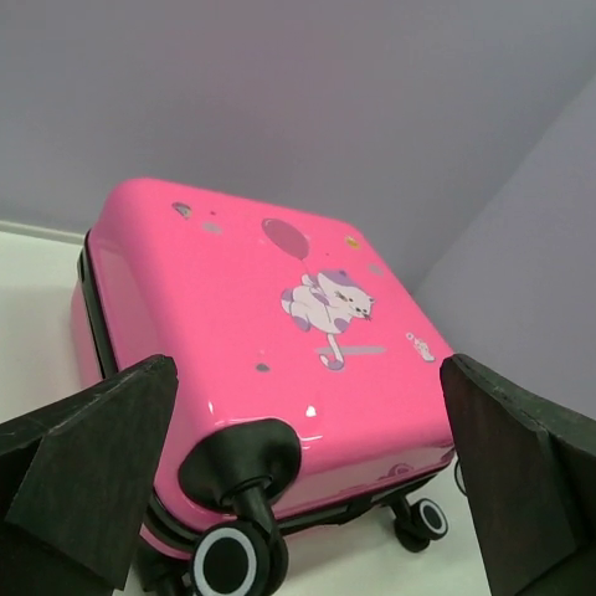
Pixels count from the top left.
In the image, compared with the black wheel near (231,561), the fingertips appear higher.
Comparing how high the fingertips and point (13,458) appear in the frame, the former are higher.
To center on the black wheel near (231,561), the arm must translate left.
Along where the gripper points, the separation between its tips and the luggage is 3.8 inches.
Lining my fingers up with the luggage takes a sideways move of 0.4 inches left.
